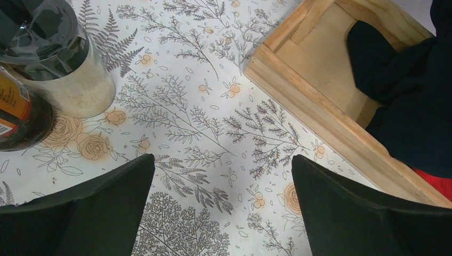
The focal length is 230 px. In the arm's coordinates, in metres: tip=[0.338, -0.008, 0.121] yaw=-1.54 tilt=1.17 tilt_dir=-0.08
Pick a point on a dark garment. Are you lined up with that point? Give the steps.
Dark garment: at (404, 78)
Spot straight below the gripper: (199, 175)
Offset right in the picture ≈ 0.253 m
Offset up in the picture ≈ 0.123 m
Picture right, in the arm's axes = (cos(yaw), sin(yaw)) = (cos(-1.54), sin(-1.54)) = (0.031, -1.000)
Picture up, in the arm's axes = (-sin(yaw), cos(yaw)) = (1.000, 0.031)
Move = offset right × picture right + offset up × picture up = 0.253 × (0.031, -1.000) + 0.123 × (1.000, 0.031) = (0.131, -0.249) m
Goal = tip + move = (0.338, -0.008) + (0.131, -0.249) = (0.469, -0.257) m
Distance to move = √(0.131² + (-0.249)²) = 0.281 m
Lined up (within 0.02 m)? 0.281 ≥ 0.02, so no
